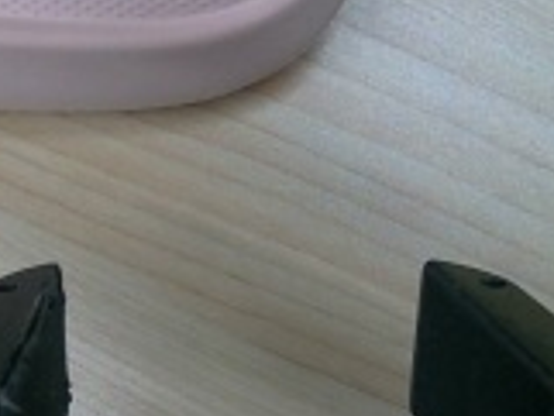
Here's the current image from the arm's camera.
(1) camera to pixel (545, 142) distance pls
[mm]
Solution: Approximately 181 millimetres.
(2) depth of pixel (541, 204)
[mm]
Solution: Approximately 178 millimetres.
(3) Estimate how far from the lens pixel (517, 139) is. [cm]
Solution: Estimated at 18.0 centimetres.
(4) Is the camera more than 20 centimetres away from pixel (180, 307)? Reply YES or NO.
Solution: NO.
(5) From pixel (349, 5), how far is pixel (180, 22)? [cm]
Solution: Roughly 4.8 centimetres.
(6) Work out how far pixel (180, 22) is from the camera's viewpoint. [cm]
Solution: 14.9 centimetres from the camera.
